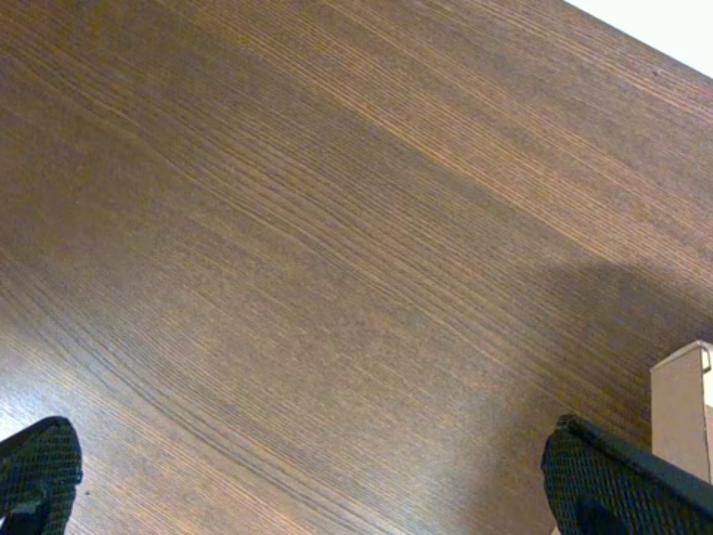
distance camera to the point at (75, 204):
359 mm
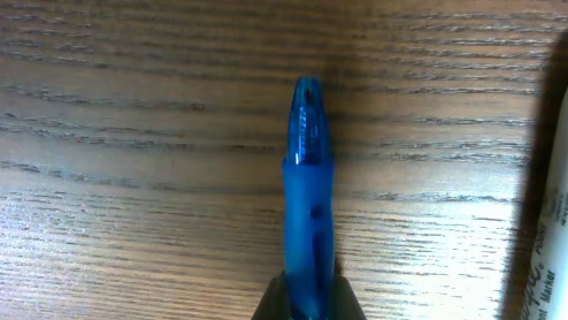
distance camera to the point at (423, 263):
92 mm
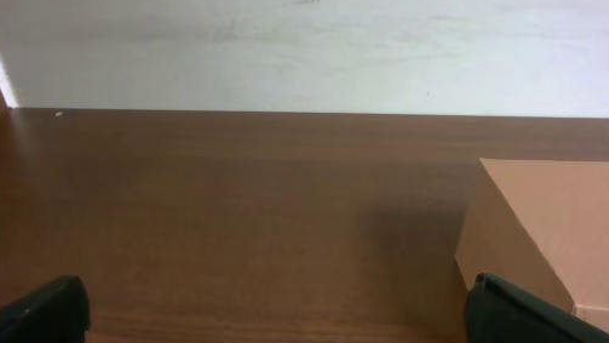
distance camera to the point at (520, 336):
78 mm
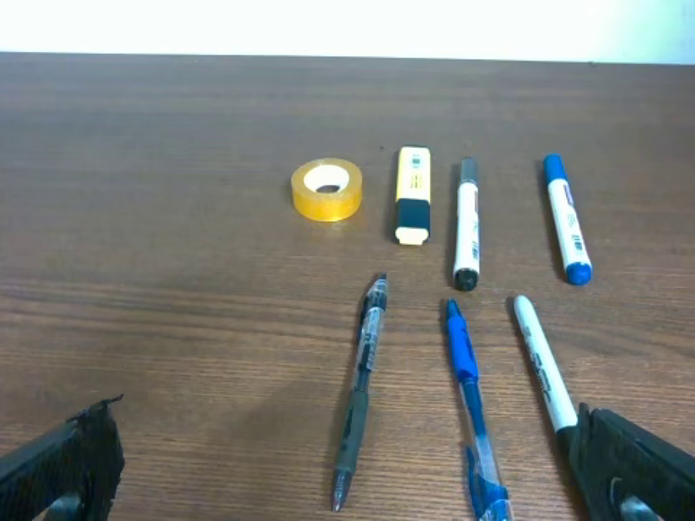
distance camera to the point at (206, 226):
346 mm
